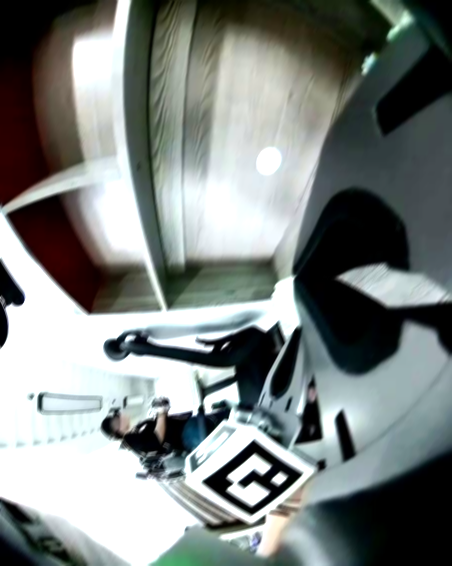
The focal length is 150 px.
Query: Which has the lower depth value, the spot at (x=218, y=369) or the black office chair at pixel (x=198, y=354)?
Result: The black office chair at pixel (x=198, y=354)
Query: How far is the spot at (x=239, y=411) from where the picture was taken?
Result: 0.132 m
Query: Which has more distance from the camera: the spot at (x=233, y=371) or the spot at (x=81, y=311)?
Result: The spot at (x=233, y=371)
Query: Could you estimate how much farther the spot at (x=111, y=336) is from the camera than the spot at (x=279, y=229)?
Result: 0.379 m
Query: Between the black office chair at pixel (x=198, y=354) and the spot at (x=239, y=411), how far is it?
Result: 0.569 m
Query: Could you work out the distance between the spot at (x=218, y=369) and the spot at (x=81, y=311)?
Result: 1.042 m
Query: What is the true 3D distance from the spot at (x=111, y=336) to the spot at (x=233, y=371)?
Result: 0.874 m
